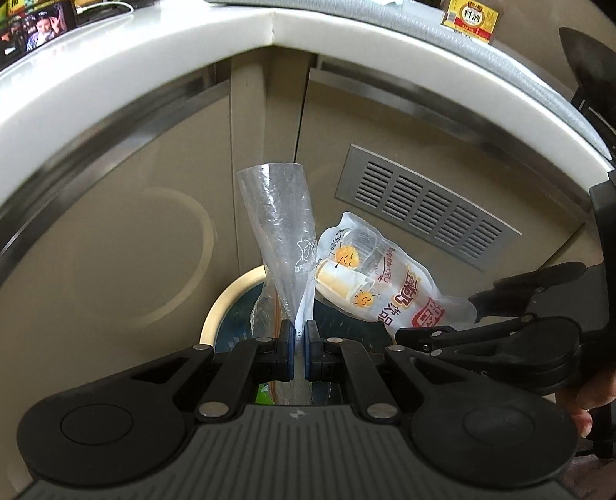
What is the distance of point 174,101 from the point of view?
0.174 m

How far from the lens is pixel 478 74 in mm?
168

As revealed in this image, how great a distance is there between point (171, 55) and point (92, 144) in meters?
0.075

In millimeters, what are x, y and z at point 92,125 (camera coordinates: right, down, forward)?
(-115, -73, 112)

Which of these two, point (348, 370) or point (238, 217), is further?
point (238, 217)

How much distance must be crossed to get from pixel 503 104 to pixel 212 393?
0.279m

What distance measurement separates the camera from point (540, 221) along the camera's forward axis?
246 mm

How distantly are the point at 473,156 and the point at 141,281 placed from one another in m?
0.350

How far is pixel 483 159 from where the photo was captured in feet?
0.780

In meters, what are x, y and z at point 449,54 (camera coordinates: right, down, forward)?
(0.135, -0.187, 0.186)

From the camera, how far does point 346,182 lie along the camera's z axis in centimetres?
34.7

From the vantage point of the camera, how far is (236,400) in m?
0.063

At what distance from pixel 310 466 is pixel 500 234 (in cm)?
35.0

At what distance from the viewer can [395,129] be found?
0.265 m

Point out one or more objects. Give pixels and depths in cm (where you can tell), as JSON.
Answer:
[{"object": "clear plastic bag", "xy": [277, 227]}, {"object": "milk pouch", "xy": [377, 280], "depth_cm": 25.3}]

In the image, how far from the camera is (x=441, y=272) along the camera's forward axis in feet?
1.251

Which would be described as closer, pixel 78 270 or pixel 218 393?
pixel 218 393

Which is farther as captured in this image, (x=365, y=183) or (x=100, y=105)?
(x=365, y=183)
